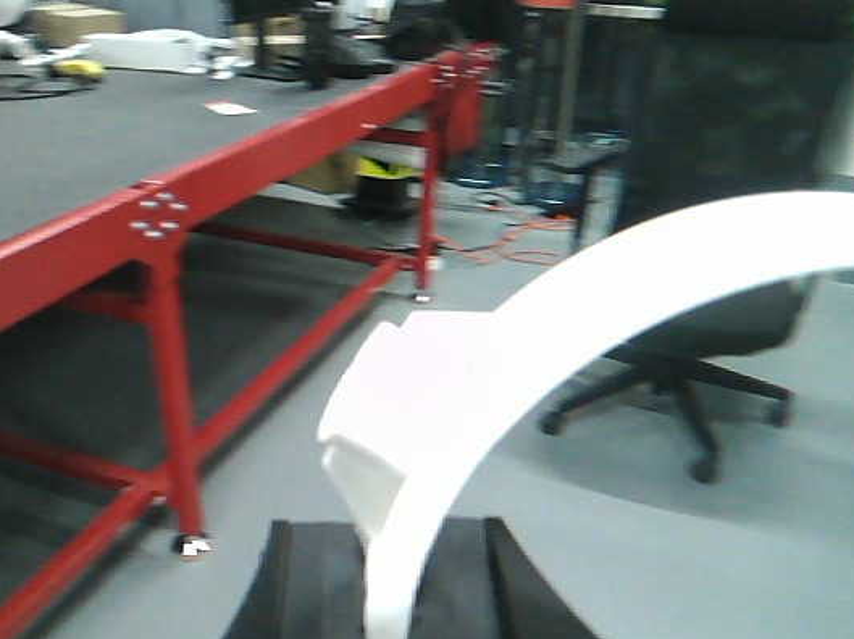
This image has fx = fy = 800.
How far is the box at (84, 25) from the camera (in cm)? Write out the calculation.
Actual size ~ 27.7 cm
Endpoints: (31, 25), (125, 25)
Size in pixels = 125 - 31 = 94 px
Distance from the camera = focal length * actual size / size in pixels = 800 * 27.7 / 94 = 235.7 cm
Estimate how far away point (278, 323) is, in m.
2.591
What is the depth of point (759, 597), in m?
1.569
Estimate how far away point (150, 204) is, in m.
1.314
